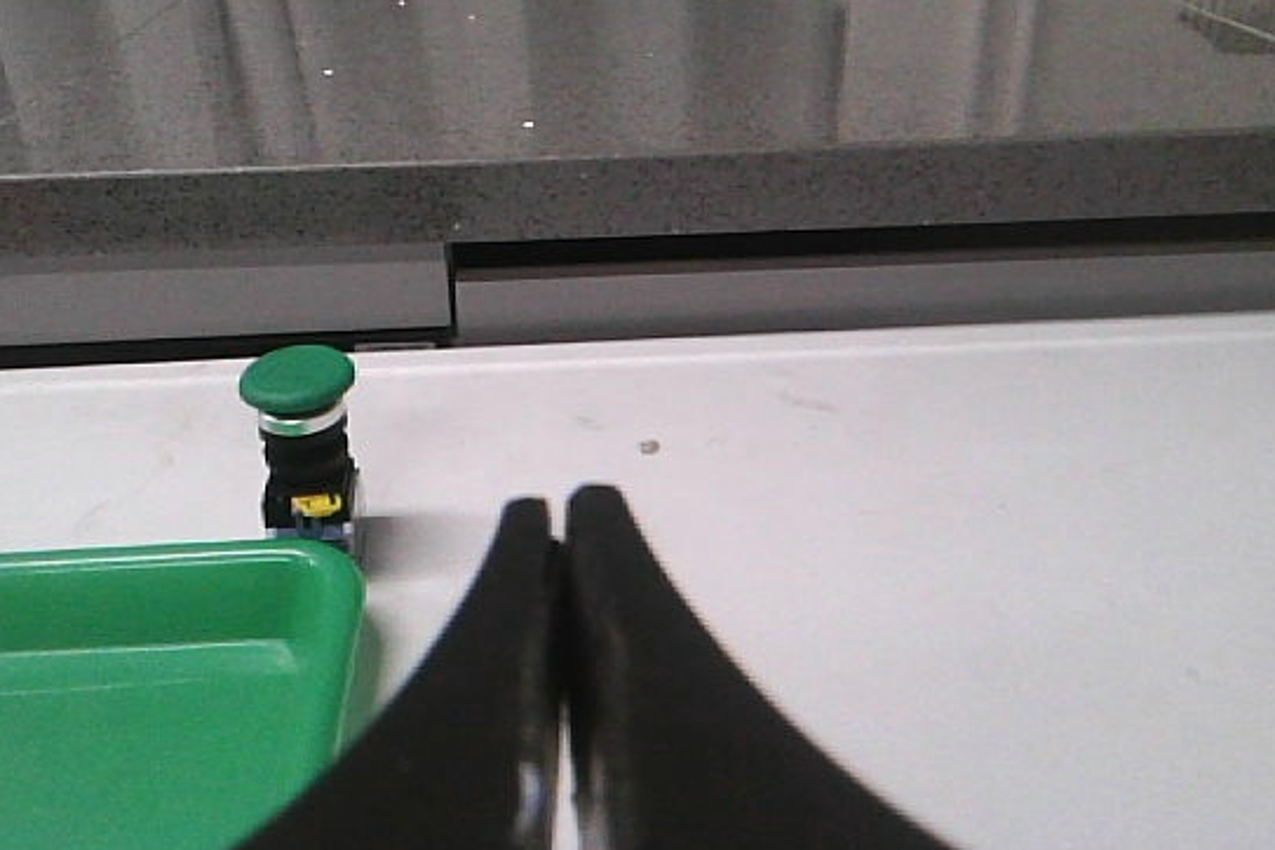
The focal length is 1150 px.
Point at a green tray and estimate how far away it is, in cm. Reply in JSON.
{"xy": [85, 700], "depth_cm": 36.1}
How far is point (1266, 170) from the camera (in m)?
0.519
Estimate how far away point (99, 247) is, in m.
0.524
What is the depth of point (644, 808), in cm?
6.4
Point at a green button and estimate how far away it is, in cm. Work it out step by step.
Location: (294, 379)
Opposite edges: (240, 381), (353, 381)
Size in pixels = 353 - 240 = 113 px
True size ~ 3.7 cm
Depth = focal length * true size / size in pixels = 1150 * 3.7 / 113 = 37.7 cm
